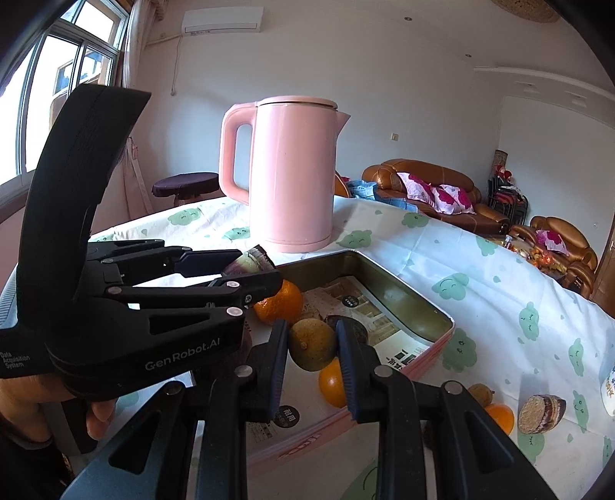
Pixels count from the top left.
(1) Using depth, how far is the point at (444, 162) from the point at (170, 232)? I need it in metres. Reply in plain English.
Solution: ~3.57 m
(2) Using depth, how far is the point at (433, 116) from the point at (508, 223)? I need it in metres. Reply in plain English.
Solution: ~1.85 m
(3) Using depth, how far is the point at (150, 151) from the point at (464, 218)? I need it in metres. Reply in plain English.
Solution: ~3.43 m
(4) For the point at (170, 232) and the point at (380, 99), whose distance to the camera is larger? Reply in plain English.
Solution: The point at (380, 99).
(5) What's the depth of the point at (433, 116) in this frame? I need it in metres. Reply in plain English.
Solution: About 2.42 m from the camera.
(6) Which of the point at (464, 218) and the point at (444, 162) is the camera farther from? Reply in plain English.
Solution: The farther one is the point at (444, 162).
